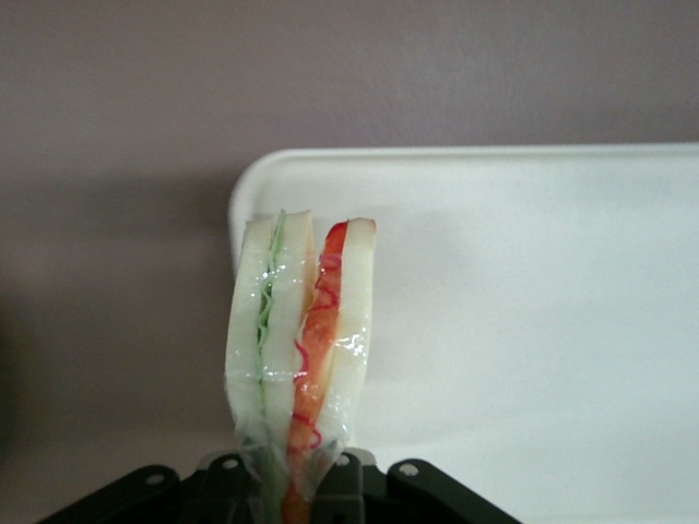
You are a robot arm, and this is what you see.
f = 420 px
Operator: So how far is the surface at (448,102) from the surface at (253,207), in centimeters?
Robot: Estimated: 11.2 centimeters.
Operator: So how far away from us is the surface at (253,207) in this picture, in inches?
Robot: Depth: 8.6 inches.
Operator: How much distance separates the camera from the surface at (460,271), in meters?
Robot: Its depth is about 0.233 meters.
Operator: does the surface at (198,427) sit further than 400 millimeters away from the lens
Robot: no
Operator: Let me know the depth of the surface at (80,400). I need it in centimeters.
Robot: I'd say 25.2 centimeters.
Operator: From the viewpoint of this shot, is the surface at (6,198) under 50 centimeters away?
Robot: yes
